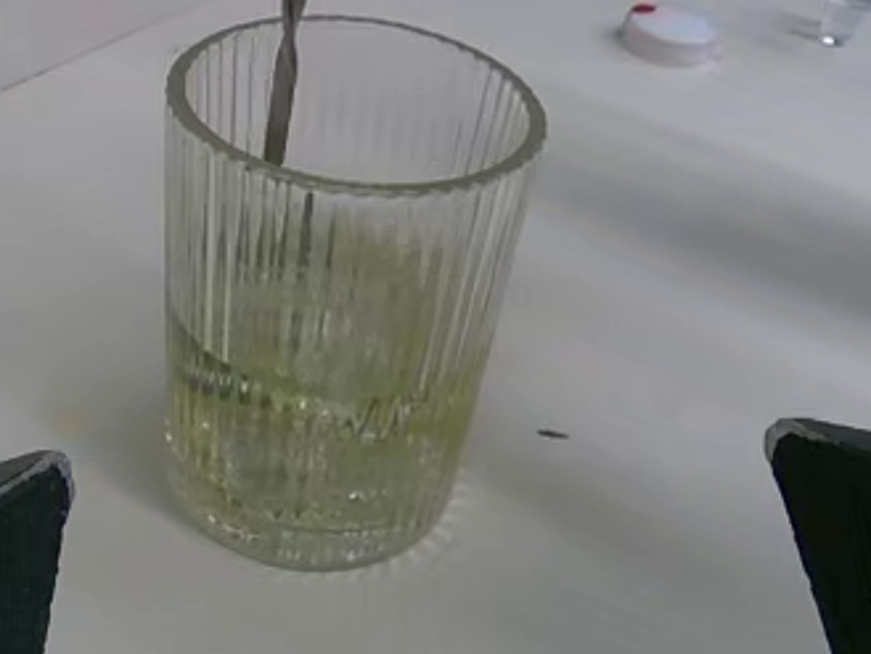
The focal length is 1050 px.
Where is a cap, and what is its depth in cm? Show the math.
Position in the image: (671, 30)
Edge pixels: (622, 21), (715, 52)
Size in the image = √((715 − 622)² + (52 − 21)²) = 98 px
True size ≈ 4.0 cm
Distance from the camera = focal length × true size / size in the image = 1050 × 4.0 / 98 = 42.9 cm
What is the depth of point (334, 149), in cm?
21.7
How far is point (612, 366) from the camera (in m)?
0.282
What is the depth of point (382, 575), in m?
0.224
